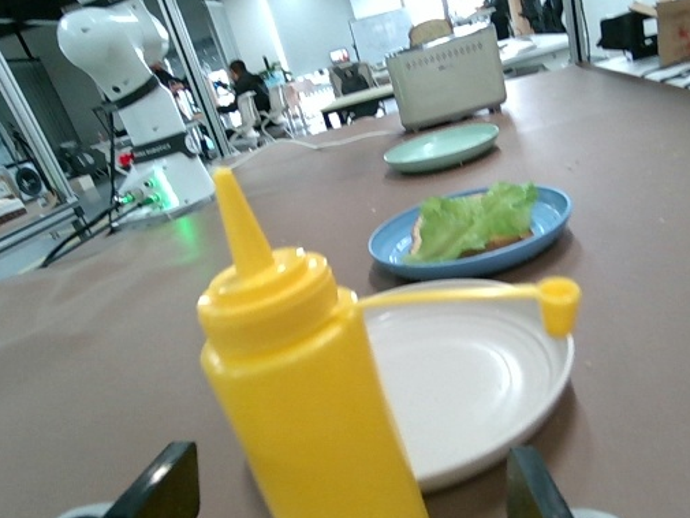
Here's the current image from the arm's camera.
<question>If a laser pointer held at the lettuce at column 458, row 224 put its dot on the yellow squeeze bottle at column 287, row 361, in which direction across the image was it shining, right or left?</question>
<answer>left</answer>
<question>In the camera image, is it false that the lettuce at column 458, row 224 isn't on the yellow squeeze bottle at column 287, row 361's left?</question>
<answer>no</answer>
